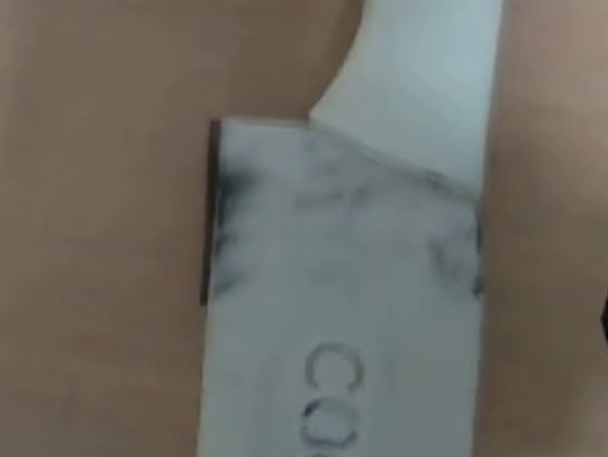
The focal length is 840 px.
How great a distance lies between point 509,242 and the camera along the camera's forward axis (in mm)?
143

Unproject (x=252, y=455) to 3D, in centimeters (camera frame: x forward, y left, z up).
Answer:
(11.9, 0.8, -3.3)

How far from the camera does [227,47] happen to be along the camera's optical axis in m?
0.15

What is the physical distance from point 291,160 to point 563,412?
61 mm

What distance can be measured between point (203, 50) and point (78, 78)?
22mm

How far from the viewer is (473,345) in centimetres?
12.7

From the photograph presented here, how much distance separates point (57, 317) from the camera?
134mm

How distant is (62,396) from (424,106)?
2.90 inches

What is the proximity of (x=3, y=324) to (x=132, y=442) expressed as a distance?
2.9 cm

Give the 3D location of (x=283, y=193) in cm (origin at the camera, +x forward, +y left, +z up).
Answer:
(12.7, 0.3, 0.5)

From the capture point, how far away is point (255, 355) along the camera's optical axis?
4.78 inches

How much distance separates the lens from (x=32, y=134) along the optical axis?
0.460ft

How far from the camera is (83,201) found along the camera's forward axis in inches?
5.45

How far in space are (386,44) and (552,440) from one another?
6.9cm

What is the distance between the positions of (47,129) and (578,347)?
9.6 centimetres

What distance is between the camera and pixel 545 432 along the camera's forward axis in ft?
0.45

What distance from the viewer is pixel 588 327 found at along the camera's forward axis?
0.14 meters

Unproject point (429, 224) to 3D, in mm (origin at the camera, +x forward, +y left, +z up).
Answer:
(128, -19, 0)
